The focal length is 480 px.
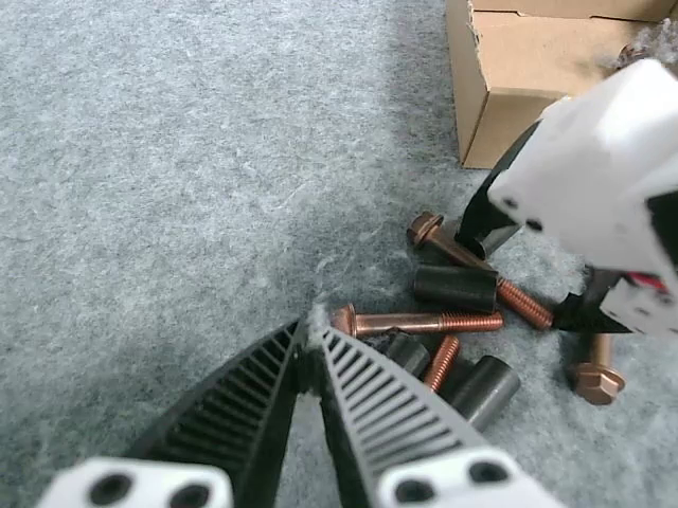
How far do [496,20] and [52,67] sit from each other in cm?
29.3

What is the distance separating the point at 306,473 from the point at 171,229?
5.09 inches

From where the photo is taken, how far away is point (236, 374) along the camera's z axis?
0.352 ft

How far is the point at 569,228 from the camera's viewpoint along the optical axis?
5.72 inches

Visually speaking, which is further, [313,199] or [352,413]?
[313,199]

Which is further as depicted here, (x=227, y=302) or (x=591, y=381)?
(x=227, y=302)

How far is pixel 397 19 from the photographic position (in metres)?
0.333

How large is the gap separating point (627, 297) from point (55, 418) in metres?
0.214

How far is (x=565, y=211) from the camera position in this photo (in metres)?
0.141

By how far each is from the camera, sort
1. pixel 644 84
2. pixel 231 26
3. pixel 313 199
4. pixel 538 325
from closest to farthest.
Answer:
pixel 644 84, pixel 538 325, pixel 313 199, pixel 231 26

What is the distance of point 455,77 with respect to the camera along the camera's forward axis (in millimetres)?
287

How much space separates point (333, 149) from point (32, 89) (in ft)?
0.615

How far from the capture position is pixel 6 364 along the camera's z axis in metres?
0.194

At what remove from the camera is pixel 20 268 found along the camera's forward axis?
219 millimetres

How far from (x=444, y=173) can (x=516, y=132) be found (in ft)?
0.133

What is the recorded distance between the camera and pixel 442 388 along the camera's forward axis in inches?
7.62

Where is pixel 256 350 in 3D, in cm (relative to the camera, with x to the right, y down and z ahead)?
(-2.1, 2.4, 11.9)

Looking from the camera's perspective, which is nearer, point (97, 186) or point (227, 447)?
point (227, 447)

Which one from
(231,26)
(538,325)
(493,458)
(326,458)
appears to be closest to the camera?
(493,458)

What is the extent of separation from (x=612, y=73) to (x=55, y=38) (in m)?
0.362

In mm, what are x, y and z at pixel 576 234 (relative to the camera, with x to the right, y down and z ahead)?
(72, -6, 145)

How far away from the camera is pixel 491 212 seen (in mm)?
190

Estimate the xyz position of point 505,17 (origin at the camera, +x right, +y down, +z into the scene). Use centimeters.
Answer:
(11.5, -16.4, 33.3)
